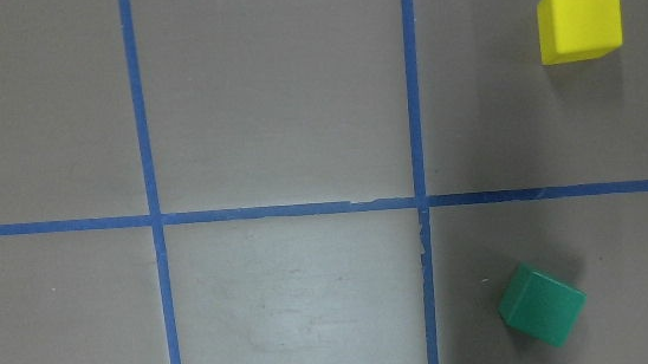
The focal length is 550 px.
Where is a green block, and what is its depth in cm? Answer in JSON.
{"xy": [539, 304], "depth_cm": 46.1}
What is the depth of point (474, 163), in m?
0.481
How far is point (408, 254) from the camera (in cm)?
50.1
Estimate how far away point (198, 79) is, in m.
0.473
